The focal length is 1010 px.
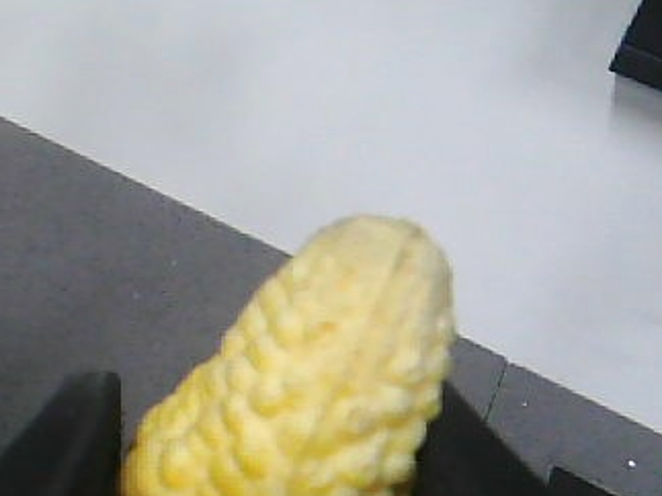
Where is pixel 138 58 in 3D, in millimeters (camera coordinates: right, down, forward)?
(-179, -177, 932)

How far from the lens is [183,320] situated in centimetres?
86.1

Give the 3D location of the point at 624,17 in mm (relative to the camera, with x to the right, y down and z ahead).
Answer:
(216, -171, 765)

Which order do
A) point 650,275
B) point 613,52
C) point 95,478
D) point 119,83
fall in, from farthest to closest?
point 119,83, point 650,275, point 613,52, point 95,478

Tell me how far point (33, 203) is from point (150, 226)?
0.110 meters

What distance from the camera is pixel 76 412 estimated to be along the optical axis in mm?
104

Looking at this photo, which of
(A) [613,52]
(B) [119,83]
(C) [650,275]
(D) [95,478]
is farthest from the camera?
(B) [119,83]

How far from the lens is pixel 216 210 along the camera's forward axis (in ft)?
3.227

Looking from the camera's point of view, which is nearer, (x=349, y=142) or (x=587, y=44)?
(x=587, y=44)

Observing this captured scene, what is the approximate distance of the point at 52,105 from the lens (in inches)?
39.18

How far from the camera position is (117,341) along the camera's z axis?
0.819m

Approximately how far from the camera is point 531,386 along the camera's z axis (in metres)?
0.920

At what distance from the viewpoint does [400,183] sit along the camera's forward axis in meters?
0.898

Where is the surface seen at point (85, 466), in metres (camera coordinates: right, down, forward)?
(-0.023, 0.020, 0.095)

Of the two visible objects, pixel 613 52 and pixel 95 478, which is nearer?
pixel 95 478

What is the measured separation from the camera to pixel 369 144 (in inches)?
35.01

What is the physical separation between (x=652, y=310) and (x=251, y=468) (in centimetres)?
82.1

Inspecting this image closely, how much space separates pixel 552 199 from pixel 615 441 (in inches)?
8.47

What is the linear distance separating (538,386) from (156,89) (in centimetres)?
43.8

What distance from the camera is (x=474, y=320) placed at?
93.9 cm

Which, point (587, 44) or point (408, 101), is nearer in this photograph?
point (587, 44)

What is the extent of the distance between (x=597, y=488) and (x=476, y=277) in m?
0.199

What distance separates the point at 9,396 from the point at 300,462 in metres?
0.694
